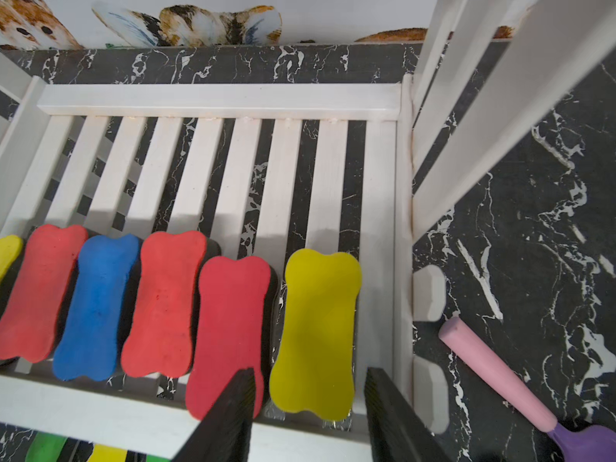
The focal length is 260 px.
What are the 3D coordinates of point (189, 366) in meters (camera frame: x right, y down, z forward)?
(-0.059, 0.063, 0.128)

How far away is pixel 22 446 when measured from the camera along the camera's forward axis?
269 millimetres

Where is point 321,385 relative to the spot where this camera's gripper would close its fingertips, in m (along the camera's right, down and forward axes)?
(0.000, 0.013, 0.023)

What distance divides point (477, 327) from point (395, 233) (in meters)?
0.175

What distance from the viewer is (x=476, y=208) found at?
0.284m

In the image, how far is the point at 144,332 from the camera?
0.134 m

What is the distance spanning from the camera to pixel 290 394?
11.7cm

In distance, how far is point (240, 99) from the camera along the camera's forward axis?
191mm

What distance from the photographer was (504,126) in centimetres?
6.7

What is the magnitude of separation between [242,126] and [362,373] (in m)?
0.169

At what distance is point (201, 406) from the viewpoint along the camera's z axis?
4.69 inches

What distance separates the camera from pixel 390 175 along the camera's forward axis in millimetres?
164

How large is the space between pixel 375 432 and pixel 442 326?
0.200 meters

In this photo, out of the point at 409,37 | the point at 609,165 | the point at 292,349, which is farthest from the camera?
the point at 409,37

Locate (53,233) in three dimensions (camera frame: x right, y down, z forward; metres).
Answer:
(-0.152, 0.001, 0.156)

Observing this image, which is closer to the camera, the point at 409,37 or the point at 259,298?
the point at 259,298

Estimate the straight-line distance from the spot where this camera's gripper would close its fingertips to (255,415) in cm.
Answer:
4.6

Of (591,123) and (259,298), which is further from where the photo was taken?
(591,123)

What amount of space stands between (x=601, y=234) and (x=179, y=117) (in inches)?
16.18

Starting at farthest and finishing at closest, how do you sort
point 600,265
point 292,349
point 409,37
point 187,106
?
point 409,37 → point 600,265 → point 187,106 → point 292,349

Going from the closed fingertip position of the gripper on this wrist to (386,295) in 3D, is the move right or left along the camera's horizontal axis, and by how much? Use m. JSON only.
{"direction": "right", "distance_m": 0.038}

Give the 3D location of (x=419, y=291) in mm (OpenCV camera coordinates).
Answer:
(53, 27, 121)

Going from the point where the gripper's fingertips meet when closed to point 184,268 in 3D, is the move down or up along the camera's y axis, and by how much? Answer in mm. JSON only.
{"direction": "up", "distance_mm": 33}

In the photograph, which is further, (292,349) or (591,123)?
(591,123)

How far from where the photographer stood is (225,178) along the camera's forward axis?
0.179 metres

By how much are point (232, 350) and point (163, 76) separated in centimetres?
43.2

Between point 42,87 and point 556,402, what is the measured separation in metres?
0.499
